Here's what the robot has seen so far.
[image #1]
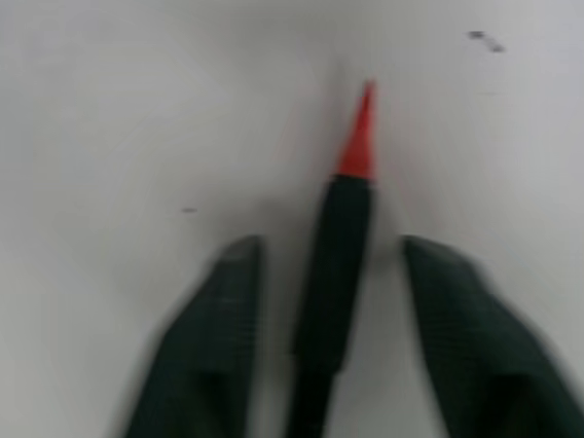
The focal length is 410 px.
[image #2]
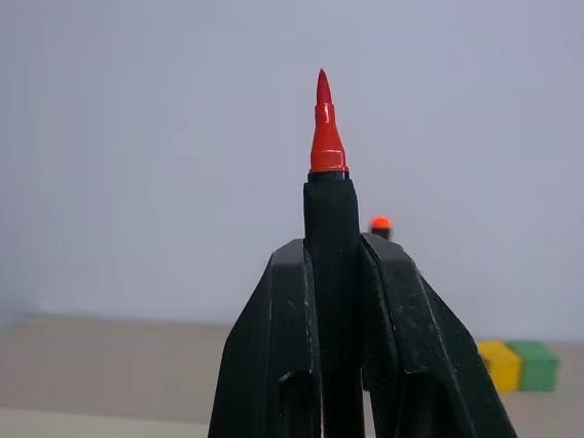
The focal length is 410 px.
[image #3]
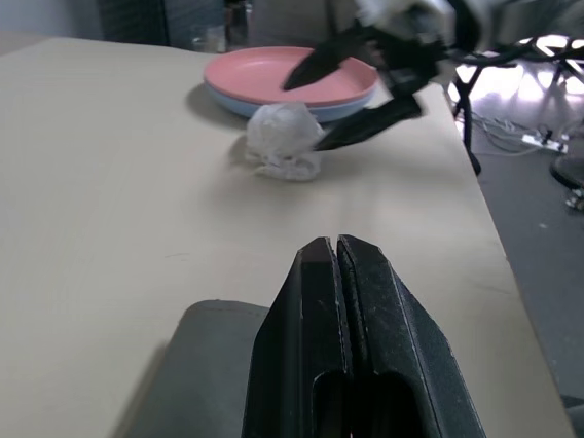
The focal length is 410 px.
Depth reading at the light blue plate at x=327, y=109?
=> 37.2cm
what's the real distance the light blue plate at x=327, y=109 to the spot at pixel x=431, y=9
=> 14.3cm
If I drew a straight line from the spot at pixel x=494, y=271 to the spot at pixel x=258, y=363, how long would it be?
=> 22.7cm
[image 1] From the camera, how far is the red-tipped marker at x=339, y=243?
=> 10.1cm
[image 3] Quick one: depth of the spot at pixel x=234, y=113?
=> 41.0cm
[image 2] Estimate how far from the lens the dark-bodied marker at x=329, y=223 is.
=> 9.2cm
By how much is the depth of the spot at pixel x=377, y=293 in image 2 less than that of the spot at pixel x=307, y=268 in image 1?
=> 3.0cm
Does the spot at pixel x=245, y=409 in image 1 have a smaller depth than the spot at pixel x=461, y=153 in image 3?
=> yes
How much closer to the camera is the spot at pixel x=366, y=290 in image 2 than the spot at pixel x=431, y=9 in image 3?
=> 15.9cm
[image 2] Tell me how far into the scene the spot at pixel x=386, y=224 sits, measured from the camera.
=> 44.2cm
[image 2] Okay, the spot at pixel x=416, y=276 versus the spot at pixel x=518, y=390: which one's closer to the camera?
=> the spot at pixel x=416, y=276
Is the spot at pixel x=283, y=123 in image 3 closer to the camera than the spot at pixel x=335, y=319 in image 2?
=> no
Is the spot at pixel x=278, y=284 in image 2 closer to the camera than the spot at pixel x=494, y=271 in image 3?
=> yes
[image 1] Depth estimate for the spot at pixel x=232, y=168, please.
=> 10.4cm
